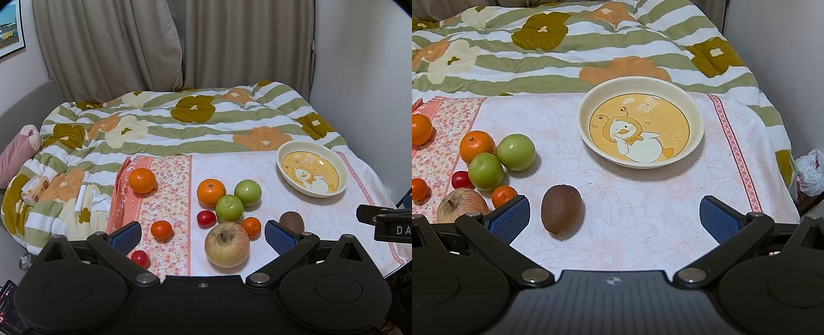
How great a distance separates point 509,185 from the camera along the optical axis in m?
0.37

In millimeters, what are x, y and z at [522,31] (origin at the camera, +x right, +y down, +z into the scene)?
(-410, -571, 981)

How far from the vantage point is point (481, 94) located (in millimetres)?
790

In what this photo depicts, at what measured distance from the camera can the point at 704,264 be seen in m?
0.07

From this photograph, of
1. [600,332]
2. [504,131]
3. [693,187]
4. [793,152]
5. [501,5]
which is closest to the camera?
[600,332]

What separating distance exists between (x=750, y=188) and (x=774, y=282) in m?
0.36

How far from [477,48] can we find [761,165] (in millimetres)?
1076

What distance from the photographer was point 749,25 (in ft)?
3.51

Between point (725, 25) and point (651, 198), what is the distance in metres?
1.41

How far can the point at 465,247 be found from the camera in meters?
0.08

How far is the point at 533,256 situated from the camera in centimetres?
30.9

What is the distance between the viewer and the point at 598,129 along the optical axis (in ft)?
1.40

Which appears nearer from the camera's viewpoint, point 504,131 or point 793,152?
point 504,131

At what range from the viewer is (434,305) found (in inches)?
1.65

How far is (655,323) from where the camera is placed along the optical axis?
46mm

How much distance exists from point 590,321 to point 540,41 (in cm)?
107.4

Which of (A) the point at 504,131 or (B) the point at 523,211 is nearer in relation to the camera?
(B) the point at 523,211

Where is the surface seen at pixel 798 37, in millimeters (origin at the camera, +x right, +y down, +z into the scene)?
(683, -457, 735)

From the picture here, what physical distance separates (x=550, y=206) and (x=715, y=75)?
735 millimetres

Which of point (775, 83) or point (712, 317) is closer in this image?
point (712, 317)

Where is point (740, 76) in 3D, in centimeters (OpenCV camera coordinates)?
(39.5, -27.8, 75.2)

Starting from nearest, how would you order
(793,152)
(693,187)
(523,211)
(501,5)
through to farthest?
(523,211), (693,187), (793,152), (501,5)

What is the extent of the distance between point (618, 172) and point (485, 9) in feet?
4.23
